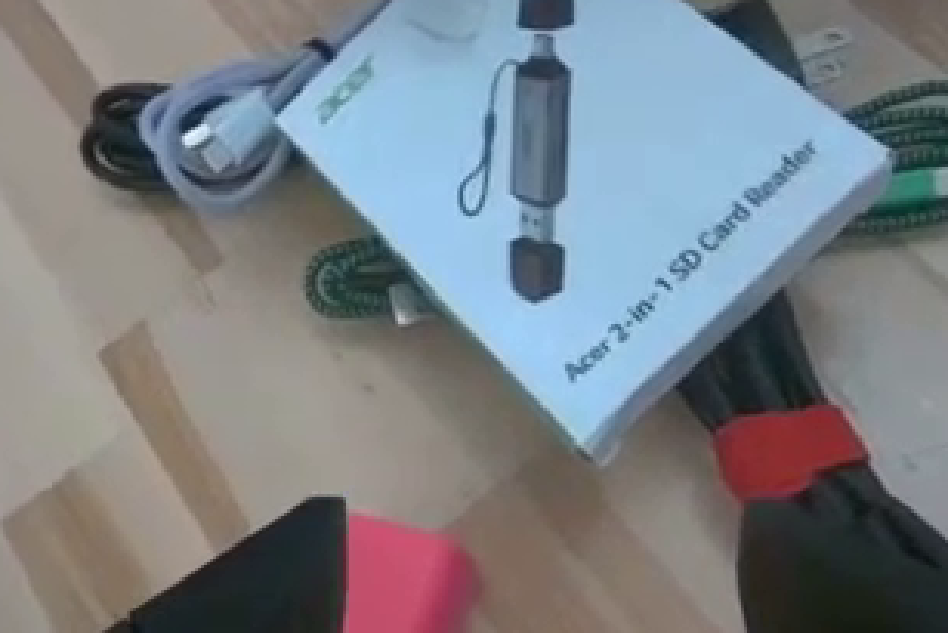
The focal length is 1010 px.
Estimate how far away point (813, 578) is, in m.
0.089
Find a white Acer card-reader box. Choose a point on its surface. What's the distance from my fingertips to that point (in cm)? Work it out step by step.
Where the fingertips would meet: pixel (547, 532), depth: about 10.9 cm
White Acer card-reader box: pixel (588, 168), depth: about 21.5 cm
Ahead = object depth - fingertip depth = 21.5 - 10.9 = 10.6 cm
Right of the fingertips: about 1.9 cm
Down from the fingertips: about -6.0 cm
Distance = sqrt(ahead^2 + right^2 + down^2) = sqrt(10.6^2 + 1.9^2 + (-6.0)^2) = 12.3 cm
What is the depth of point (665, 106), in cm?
21.4
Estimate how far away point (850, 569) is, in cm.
8.5
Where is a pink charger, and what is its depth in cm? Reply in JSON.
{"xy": [399, 631], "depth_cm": 19.6}
